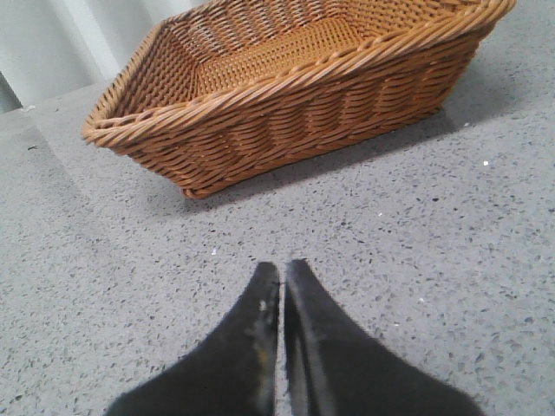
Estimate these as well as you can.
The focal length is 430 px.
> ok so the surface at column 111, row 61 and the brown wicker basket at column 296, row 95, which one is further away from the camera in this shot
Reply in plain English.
The surface at column 111, row 61, it's more distant.
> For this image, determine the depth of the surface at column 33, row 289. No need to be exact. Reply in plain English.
24 centimeters from the camera.
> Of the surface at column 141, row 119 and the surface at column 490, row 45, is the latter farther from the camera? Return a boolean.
True
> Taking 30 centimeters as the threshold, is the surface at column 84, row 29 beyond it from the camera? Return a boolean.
True
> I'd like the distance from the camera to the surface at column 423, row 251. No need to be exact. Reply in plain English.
That's 18 centimeters.
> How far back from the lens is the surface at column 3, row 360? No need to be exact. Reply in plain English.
I'd estimate 20 centimeters.
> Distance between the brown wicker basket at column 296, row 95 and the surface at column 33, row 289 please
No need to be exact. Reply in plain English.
About 18 centimeters, straight-line.
